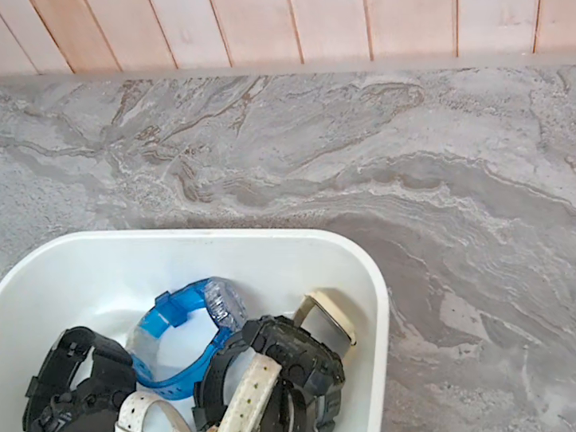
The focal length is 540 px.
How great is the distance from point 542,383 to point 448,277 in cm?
8.3

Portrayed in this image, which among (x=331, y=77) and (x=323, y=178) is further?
(x=331, y=77)

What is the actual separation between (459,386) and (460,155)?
0.17 meters

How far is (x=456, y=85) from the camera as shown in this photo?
1.447 feet

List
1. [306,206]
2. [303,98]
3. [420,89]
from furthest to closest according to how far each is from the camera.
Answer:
[303,98] > [420,89] > [306,206]

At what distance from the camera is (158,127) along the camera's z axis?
51.9 cm

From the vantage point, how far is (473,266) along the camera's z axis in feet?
1.10

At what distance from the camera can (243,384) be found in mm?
243

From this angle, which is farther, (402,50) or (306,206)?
(402,50)

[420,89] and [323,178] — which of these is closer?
[323,178]

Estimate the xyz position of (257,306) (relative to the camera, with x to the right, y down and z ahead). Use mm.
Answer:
(-19, 56, 348)

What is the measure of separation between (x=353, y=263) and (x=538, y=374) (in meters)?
0.12

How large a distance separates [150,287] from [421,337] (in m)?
0.18

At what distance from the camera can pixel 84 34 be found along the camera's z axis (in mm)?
587

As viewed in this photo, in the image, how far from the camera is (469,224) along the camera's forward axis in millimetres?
358

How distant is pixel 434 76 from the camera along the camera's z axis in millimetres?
455

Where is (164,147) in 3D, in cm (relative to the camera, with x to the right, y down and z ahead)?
(-11.0, -5.5, 49.9)

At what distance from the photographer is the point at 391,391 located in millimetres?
304

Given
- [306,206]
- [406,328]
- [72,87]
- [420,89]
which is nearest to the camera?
[406,328]

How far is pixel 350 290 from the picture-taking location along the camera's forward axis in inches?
11.93

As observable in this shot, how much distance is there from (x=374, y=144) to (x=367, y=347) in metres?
0.18

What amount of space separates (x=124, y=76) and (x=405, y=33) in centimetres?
29.5

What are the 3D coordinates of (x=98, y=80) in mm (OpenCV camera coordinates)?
(-199, -131, 597)
